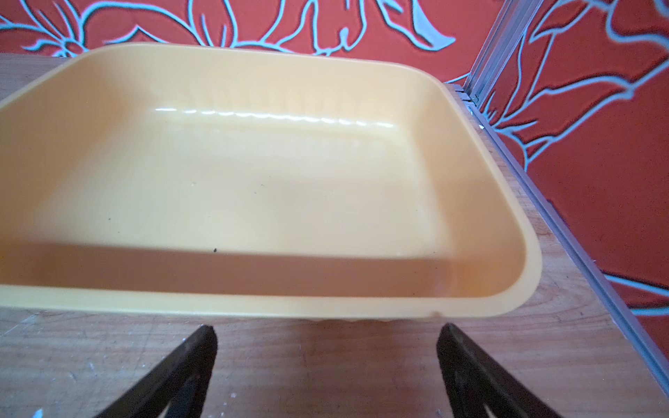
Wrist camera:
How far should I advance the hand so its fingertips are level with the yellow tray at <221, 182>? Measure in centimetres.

15.0 cm.

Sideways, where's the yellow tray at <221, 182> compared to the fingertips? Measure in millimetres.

Left by 105 mm.

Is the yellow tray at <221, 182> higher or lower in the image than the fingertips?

Higher.

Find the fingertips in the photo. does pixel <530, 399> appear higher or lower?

Lower.

